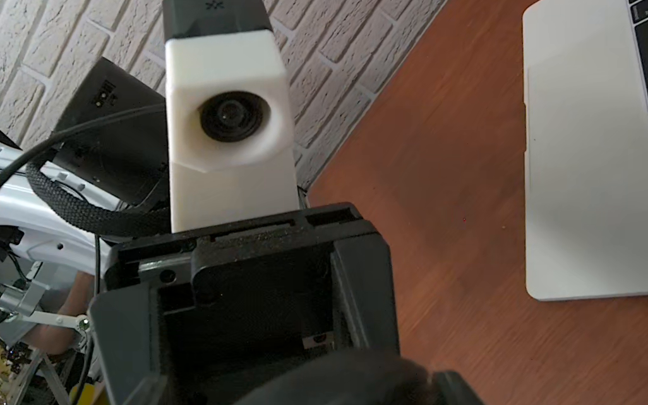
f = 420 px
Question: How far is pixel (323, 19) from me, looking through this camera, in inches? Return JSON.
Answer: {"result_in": 27.1}

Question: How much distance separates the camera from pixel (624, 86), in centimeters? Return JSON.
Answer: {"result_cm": 34.4}

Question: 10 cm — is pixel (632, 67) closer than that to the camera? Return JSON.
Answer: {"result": false}

